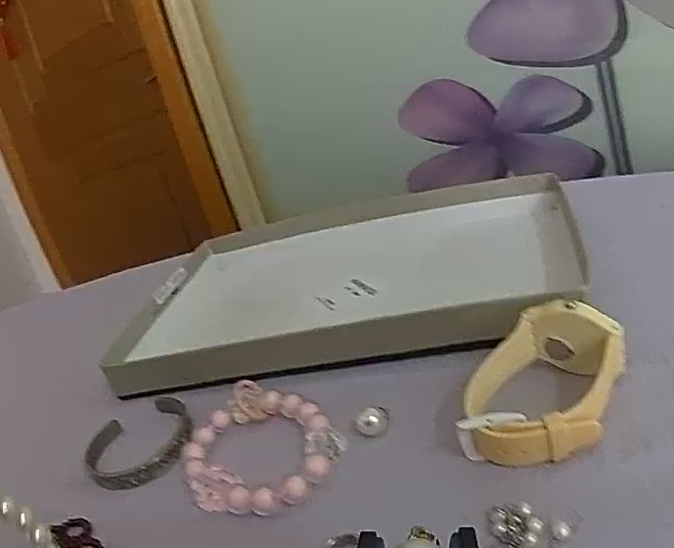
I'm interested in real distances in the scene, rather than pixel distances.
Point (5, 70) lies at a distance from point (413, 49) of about 140cm.
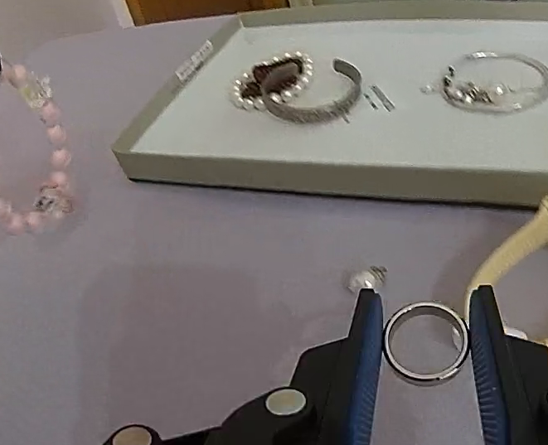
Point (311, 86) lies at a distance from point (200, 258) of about 15cm.
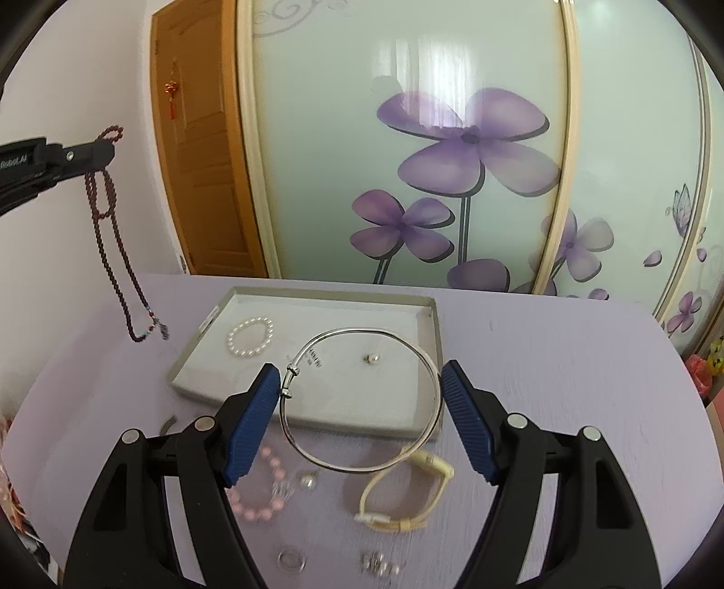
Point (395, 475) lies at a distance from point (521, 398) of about 16cm.
